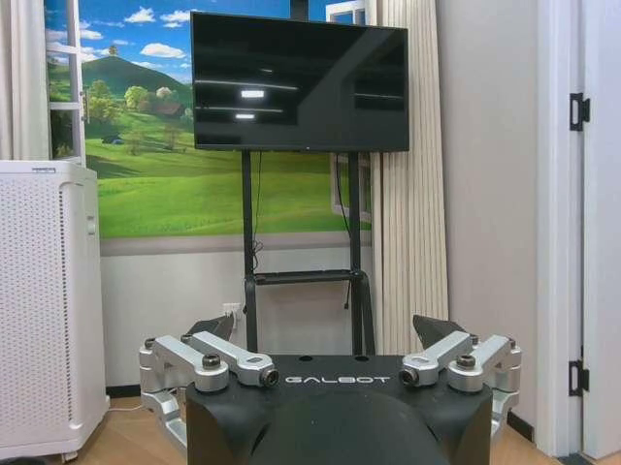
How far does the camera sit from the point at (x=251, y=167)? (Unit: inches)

57.2 in

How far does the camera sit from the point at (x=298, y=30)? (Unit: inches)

50.5 in

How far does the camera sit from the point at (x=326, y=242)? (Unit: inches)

59.8 in

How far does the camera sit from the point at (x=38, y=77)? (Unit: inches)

49.9 in

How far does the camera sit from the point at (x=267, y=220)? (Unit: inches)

58.1 in

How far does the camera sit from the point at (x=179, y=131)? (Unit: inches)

55.5 in

